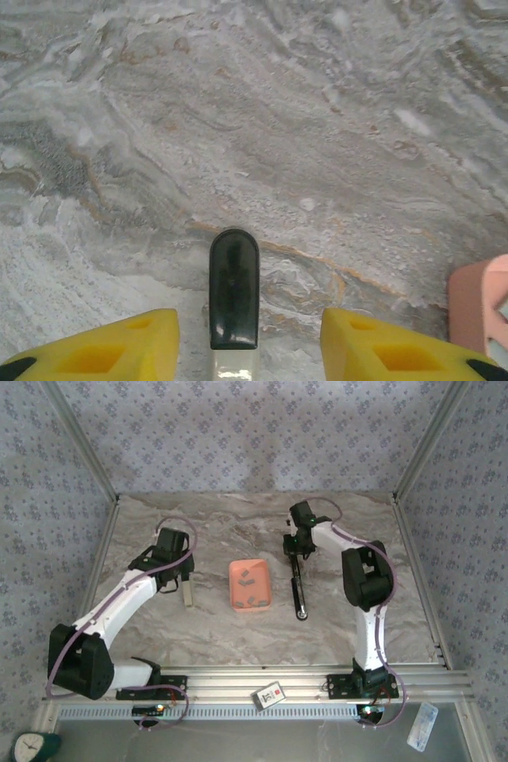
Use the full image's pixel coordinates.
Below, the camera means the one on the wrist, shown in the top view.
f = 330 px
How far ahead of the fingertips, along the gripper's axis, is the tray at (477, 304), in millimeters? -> 89 millimeters
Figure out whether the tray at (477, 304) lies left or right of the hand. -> right
